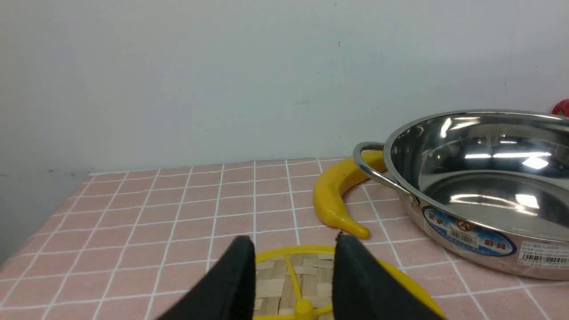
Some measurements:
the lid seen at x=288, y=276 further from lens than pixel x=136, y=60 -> No
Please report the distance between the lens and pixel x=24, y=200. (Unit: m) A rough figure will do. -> 0.60 metres
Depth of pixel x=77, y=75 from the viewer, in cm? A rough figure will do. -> 51 centimetres
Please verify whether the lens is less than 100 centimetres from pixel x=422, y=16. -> Yes
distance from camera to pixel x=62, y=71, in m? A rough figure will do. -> 0.51 metres
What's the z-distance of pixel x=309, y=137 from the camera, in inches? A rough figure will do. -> 22 inches
